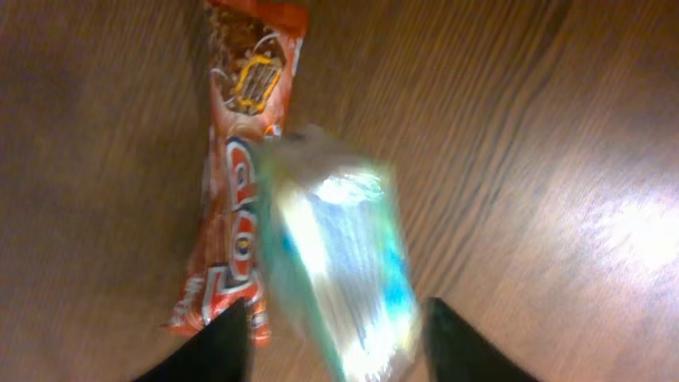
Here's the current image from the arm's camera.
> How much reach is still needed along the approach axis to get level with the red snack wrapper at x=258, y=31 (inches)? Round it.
Approximately 4 inches
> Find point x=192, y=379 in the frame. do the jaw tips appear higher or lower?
Higher
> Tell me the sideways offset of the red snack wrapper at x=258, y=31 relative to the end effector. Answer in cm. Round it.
4 centimeters to the left
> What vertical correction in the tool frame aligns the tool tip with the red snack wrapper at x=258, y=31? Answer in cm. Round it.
7 centimeters up
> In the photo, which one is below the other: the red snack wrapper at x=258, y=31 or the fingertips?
The fingertips
